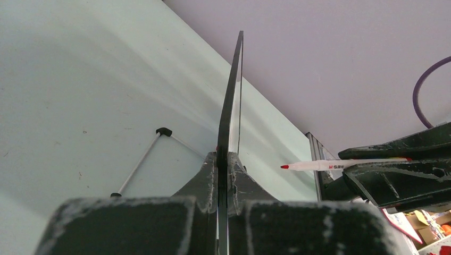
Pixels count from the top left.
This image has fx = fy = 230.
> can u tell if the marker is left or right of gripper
Right.
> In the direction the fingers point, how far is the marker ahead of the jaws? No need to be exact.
Something like 3 cm.
